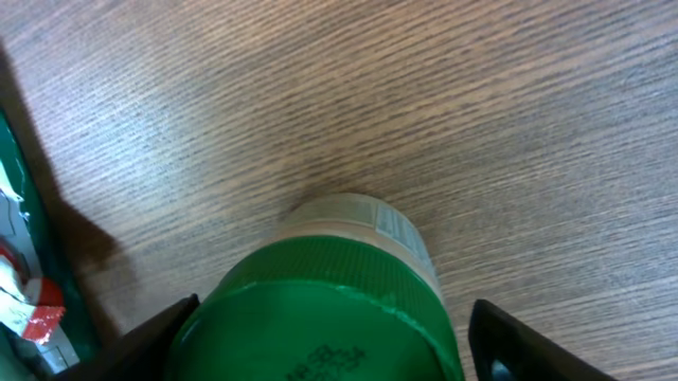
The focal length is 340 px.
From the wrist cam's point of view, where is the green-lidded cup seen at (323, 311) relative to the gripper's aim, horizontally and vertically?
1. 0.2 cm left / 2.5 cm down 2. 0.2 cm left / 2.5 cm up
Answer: 2
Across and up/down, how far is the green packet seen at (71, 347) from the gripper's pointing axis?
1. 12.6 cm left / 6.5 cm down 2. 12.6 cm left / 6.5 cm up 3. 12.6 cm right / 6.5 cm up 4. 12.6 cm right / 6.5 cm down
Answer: 1
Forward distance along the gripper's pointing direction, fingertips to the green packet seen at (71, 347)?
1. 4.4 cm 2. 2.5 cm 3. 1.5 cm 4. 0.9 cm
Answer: 1
